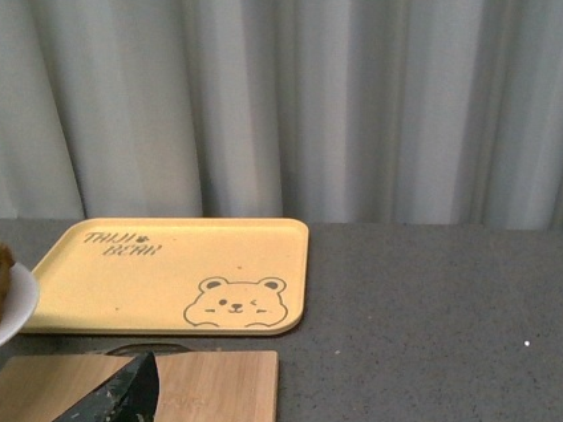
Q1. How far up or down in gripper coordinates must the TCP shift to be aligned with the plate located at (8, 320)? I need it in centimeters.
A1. Go 16.4 centimeters down.

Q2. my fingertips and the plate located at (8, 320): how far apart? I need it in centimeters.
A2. Around 36.0 centimeters to the plate located at (8, 320).

